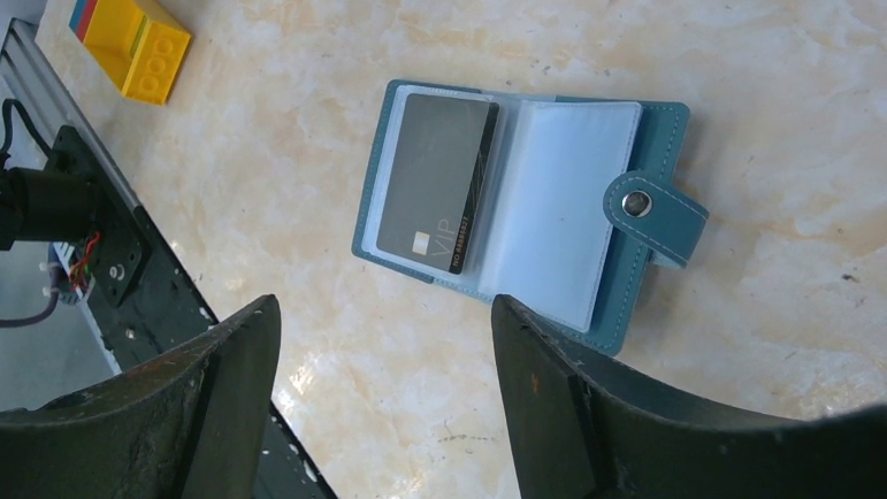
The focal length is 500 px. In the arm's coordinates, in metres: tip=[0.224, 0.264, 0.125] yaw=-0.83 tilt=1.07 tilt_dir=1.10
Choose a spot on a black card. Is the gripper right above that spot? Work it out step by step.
Black card: at (441, 183)
Going straight down, the gripper lands at: (514, 297)
Gap right in the image ~ -0.032 m
Gap up in the image ~ 0.057 m
Image right, in the arm's axes = (cos(yaw), sin(yaw)) = (cos(-0.83), sin(-0.83)) = (0.675, -0.738)
Image up, in the arm's axes = (-sin(yaw), cos(yaw)) = (0.738, 0.675)
Move = gap right * image right + gap up * image up = -0.032 * (0.675, -0.738) + 0.057 * (0.738, 0.675) = (0.020, 0.062) m
Goal = tip + move = (0.224, 0.264) + (0.020, 0.062) = (0.244, 0.326) m
Length of the move = sqrt(0.020**2 + 0.062**2) = 0.065 m
Lined up (within 0.02 m)? 0.065 >= 0.02, so no
